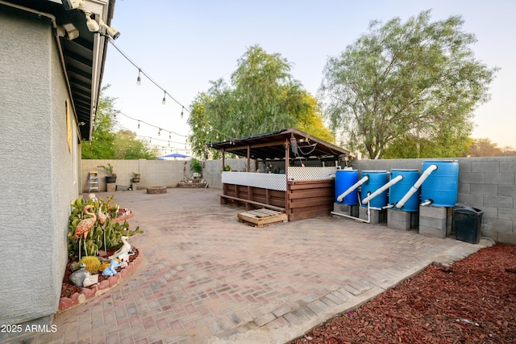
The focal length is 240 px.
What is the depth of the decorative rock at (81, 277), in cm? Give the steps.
Endpoints: (83, 265), (71, 283)
True size ≈ 23.3 cm
Size in the image = √((83 − 71)² + (283 − 265)²) = 22 px
Depth = focal length × true size ÷ size in the image = 240 × 23.3 ÷ 22 = 254.2 cm
